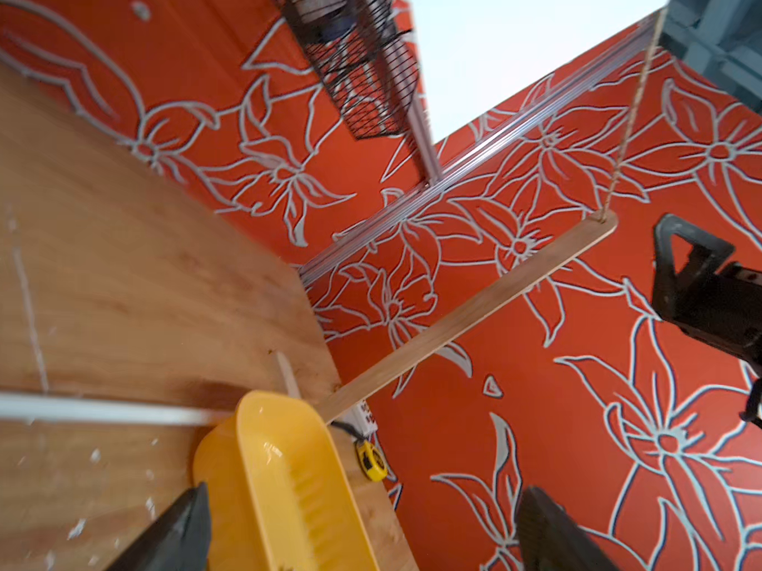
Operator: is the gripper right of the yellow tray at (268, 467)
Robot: Yes
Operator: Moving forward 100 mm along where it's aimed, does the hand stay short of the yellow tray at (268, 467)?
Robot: Yes
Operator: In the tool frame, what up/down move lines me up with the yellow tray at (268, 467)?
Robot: 253 mm down
